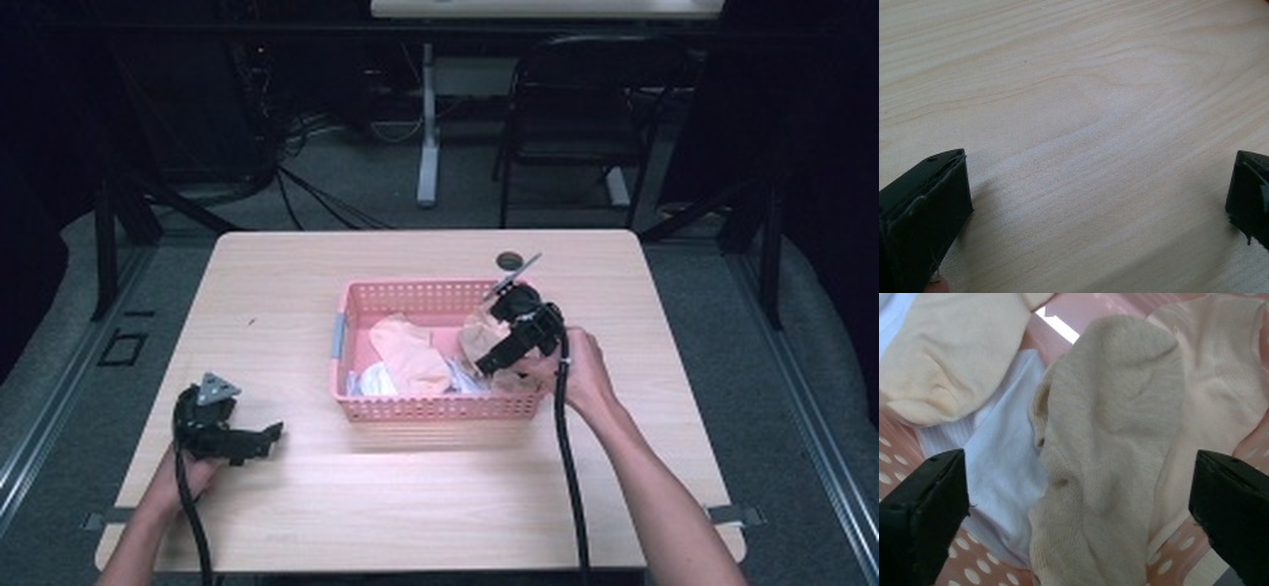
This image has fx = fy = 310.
The estimated depth of the pale peach sock @ (1218, 369) from the camera is 18cm.
From where the picture was taken, the tan ribbed sock @ (1106, 420) is about 17cm away.
In this image, the depth of the cream sock @ (944, 343) is roughly 17cm.
Measured in 3D, the distance from the cream sock @ (944, 343) to the tan ribbed sock @ (1106, 420) is 10cm.
